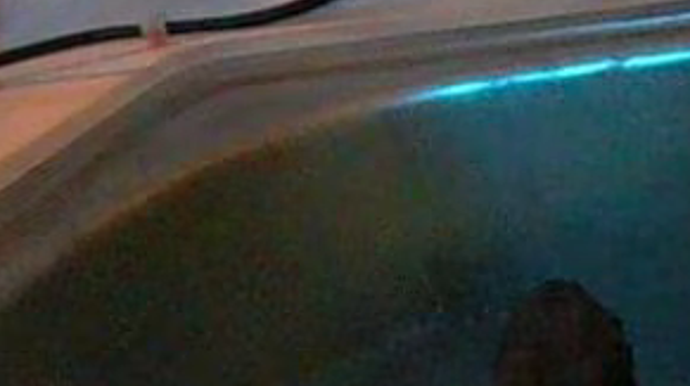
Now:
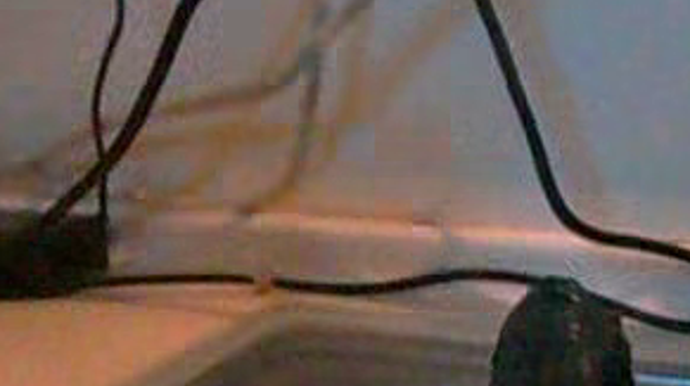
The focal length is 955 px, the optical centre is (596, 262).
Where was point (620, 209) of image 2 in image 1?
out of view
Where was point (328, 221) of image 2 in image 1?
out of view
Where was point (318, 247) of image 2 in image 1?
out of view
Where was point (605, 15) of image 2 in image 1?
out of view
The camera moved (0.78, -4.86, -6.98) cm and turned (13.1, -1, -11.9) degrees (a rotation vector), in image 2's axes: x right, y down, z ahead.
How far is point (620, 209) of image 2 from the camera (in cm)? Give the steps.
Match in image 1: out of view, so can't triangulate
Depth ≈ 44.5 cm
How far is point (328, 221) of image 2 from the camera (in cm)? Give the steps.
Match in image 1: out of view, so can't triangulate
Depth ≈ 49.2 cm
